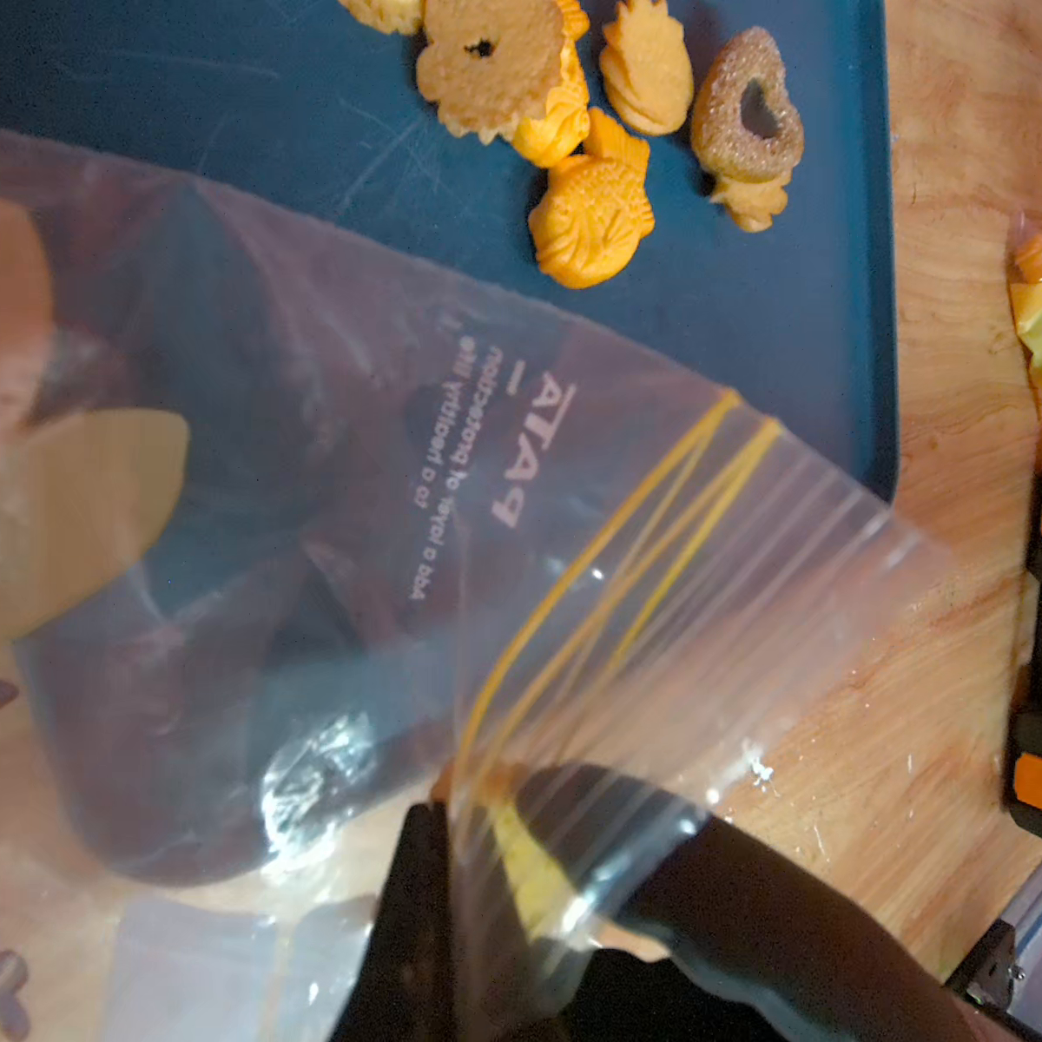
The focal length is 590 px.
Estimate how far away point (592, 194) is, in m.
0.185
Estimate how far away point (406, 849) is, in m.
0.082
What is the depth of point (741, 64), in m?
0.206
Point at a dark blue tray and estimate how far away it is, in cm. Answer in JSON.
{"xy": [263, 95], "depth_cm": 14.8}
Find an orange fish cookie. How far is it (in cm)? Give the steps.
Position in the image: (593, 219)
Endpoints: (549, 177), (643, 237)
Apparent span = sqrt((643 - 549)^2 + (237 - 177)^2) = 112 px
Physical span ≈ 3.6 cm
Distance from the camera = focal length * physical span / apparent span = 590 * 3.6 / 112 = 19.0 cm
